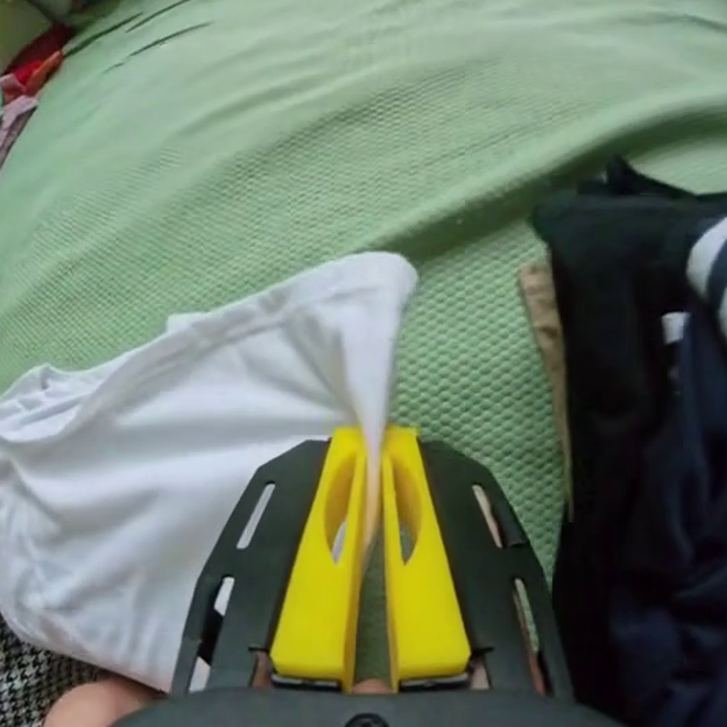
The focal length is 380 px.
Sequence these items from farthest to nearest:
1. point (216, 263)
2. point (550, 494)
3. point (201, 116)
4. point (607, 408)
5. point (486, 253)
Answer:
1. point (201, 116)
2. point (216, 263)
3. point (486, 253)
4. point (550, 494)
5. point (607, 408)

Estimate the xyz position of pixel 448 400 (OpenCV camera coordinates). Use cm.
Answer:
(5.4, 2.2, 23.7)

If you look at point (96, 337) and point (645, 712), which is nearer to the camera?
point (645, 712)

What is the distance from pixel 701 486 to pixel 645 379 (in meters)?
0.06

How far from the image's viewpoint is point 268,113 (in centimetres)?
34.8

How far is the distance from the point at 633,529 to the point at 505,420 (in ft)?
0.40

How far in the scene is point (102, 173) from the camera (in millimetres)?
391

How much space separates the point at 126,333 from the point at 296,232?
0.17 m

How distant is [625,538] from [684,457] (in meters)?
0.04

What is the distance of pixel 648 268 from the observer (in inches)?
5.43

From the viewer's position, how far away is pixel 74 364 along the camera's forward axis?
0.31 m

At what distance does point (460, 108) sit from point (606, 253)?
238 millimetres

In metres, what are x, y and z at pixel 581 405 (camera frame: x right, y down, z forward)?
(0.097, 0.016, 0.154)

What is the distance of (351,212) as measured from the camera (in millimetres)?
294

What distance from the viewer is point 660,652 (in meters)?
0.08

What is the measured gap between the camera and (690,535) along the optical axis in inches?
3.30

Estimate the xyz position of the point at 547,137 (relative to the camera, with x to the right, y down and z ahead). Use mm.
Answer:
(147, -194, 273)

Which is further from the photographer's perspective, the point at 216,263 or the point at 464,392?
the point at 216,263

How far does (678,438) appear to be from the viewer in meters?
0.10

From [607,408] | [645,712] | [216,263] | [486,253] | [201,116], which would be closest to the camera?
[645,712]

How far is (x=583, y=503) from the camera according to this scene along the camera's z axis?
14.4 cm

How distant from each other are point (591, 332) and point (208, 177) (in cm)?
35.1

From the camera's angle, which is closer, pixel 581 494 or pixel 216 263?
pixel 581 494
